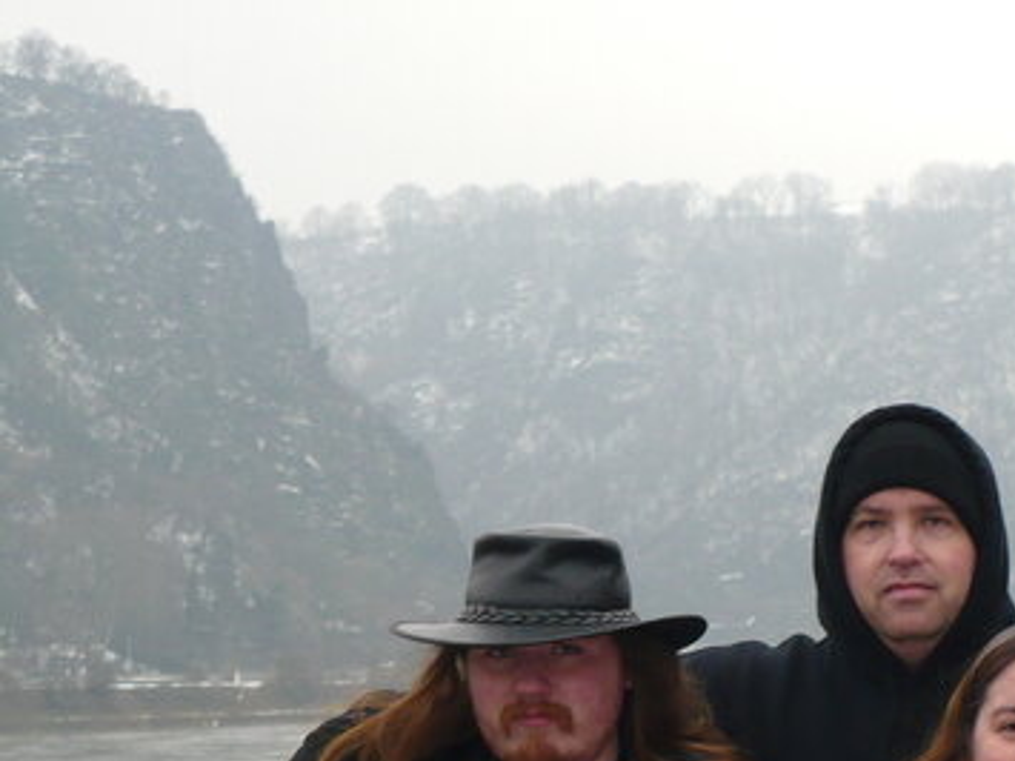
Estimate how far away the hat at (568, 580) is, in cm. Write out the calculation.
Opposite edges: (395, 625), (707, 625)
Actual span ≈ 30.3 cm
Span in the image = 707 − 395 = 312 px
Focal length ≈ 4640 px
Depth = focal length × actual span / span in the image = 4640 × 30.3 / 312 = 450.6 cm
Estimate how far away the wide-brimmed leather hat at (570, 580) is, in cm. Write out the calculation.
Opposite edges: (393, 626), (708, 626)
Actual span ≈ 30.5 cm
Span in the image = 708 − 393 = 315 px
Depth = focal length × actual span / span in the image = 4640 × 30.5 / 315 = 449.3 cm
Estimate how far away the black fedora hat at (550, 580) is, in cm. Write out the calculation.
Opposite edges: (394, 626), (707, 628)
Actual span ≈ 30.4 cm
Span in the image = √((707 − 394)² + (628 − 626)²) = 313 px
Depth = focal length × actual span / span in the image = 4640 × 30.4 / 313 = 450.7 cm
